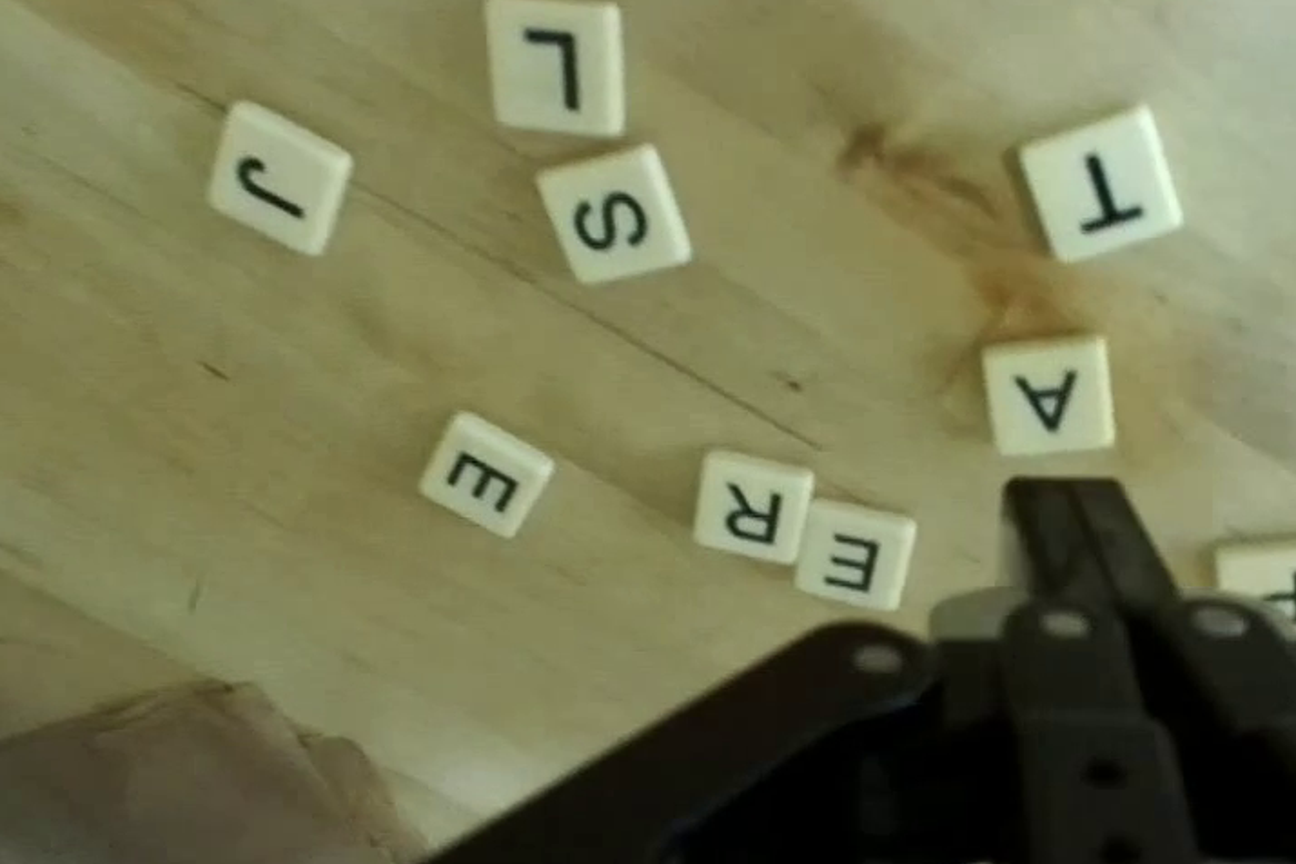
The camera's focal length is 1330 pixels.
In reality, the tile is 19 mm wide.
